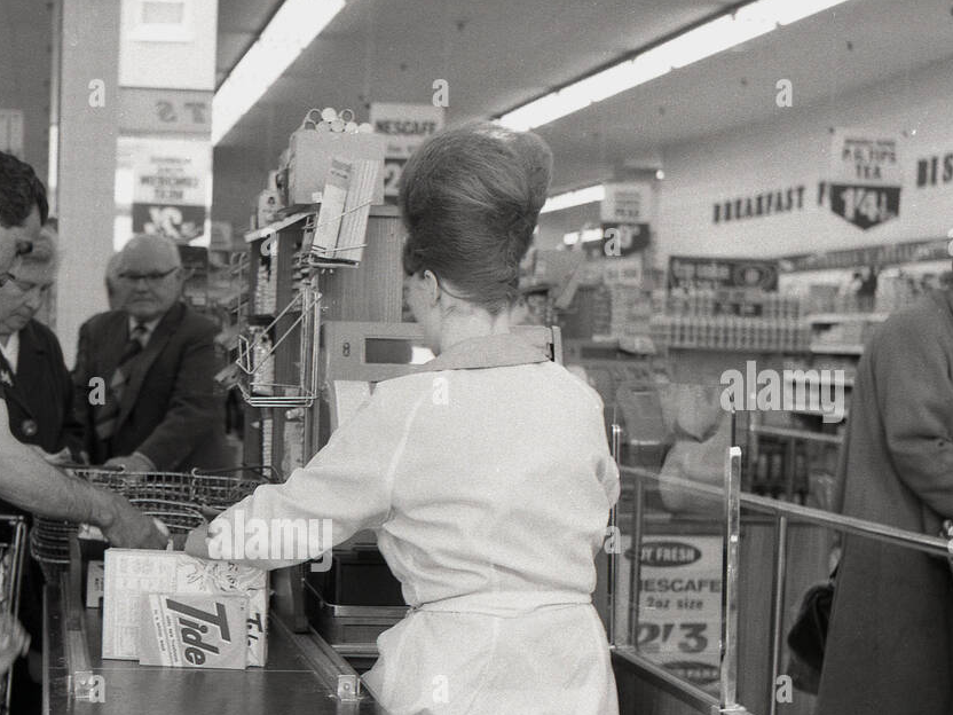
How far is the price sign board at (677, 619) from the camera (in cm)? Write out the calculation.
Opposite edges: (691, 534), (692, 683)
Real size ≈ 30.8 cm
Apparent size = √((692 - 691)² + (683 - 534)²) = 149 px
Focal length ≈ 1820 px
Depth = focal length × real size / apparent size = 1820 × 30.8 / 149 = 376.2 cm
